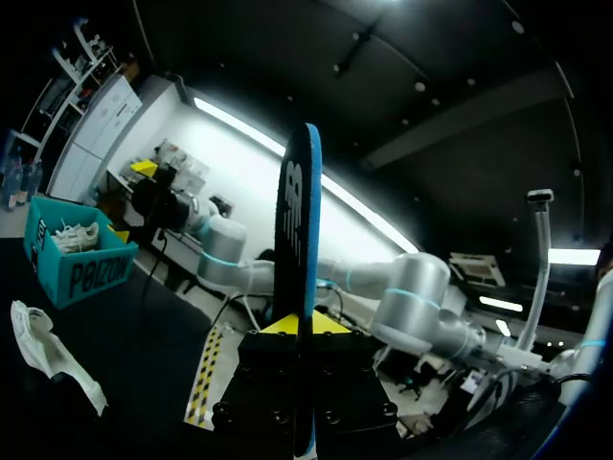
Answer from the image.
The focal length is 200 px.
<question>In terms of depth, which comes first from the camera: the spot at pixel (384, 123) or the spot at pixel (432, 233)?</question>
<answer>spot at pixel (384, 123)</answer>
<question>Using depth, how far is the spot at pixel (396, 395) from the spot at pixel (437, 380), in cm? Digits only.</question>
<answer>224</answer>
<question>Camera distance of the spot at pixel (396, 395), in cm? Digits only.</question>
<answer>236</answer>
<question>Depth estimate for the spot at pixel (437, 380), please. Give it in cm. Digits only.</question>
<answer>331</answer>
